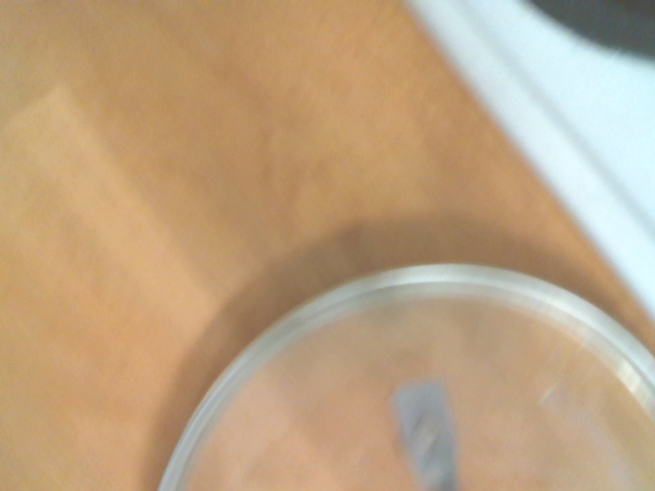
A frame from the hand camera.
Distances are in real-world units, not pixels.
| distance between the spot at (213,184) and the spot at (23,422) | 8.7 cm |
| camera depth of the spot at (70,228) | 18.7 cm |
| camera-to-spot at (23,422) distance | 17.8 cm |
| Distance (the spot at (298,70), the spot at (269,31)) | 1.6 cm |
